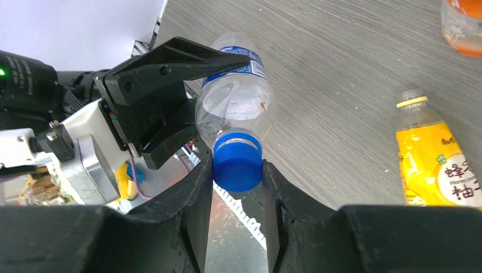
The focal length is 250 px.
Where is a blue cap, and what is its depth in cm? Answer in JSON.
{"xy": [236, 156], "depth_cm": 13.0}
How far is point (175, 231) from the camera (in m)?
0.067
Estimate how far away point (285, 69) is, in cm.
41.0
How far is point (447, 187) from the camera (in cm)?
25.1
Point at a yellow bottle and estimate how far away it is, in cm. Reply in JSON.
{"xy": [440, 184], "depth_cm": 25.4}
